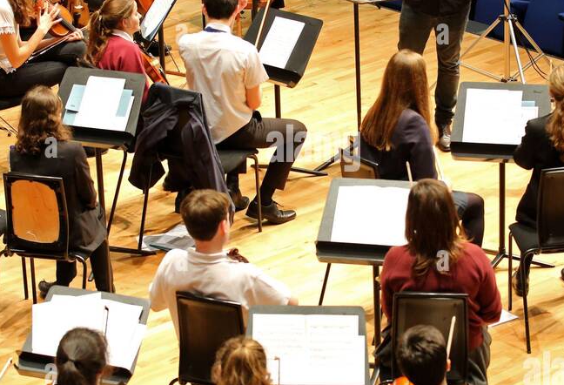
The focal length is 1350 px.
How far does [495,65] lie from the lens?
9.03 meters

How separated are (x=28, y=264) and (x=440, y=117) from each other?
8.43 ft

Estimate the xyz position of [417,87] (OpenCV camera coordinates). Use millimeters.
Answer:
(590, -457, 5897)

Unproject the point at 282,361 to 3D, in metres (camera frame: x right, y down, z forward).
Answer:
(0.00, 0.57, 4.56)

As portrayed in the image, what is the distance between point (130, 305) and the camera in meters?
4.88

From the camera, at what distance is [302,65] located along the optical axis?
7.15 meters

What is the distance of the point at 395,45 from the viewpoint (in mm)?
9451

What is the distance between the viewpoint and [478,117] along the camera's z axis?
616 cm

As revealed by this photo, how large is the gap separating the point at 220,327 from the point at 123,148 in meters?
2.08

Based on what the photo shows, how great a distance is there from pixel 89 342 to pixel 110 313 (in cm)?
59

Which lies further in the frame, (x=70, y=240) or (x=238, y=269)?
(x=70, y=240)

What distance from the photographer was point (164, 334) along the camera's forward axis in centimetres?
627

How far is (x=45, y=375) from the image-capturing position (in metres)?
4.82

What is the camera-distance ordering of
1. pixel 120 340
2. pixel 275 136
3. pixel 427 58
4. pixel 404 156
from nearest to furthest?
pixel 120 340 < pixel 404 156 < pixel 275 136 < pixel 427 58

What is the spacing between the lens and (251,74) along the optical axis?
674 cm

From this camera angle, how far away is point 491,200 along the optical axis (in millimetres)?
7362

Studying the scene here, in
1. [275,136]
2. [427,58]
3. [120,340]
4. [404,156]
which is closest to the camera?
[120,340]

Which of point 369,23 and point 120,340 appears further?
point 369,23

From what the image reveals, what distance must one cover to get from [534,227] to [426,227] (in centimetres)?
141

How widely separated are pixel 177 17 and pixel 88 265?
3.51 metres

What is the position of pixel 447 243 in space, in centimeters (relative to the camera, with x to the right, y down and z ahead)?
(60, 18, 486)

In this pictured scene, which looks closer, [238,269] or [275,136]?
[238,269]

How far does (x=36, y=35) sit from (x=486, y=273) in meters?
3.49
